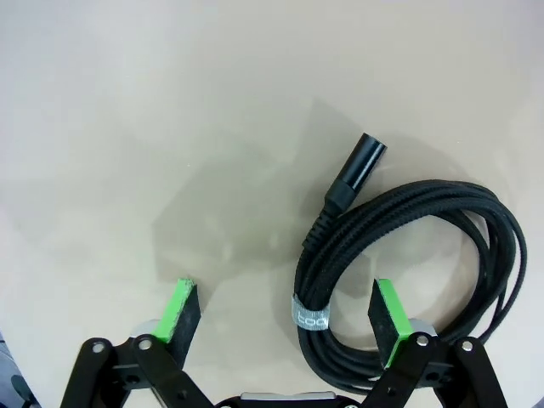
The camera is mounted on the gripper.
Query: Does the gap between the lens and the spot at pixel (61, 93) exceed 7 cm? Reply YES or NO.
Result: YES
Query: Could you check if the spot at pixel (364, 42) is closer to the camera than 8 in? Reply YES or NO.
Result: YES
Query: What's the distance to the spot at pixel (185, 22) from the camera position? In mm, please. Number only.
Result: 109
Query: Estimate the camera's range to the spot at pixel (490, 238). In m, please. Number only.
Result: 0.141
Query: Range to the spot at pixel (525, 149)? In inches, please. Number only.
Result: 5.3
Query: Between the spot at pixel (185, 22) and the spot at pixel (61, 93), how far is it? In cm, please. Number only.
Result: 6.7
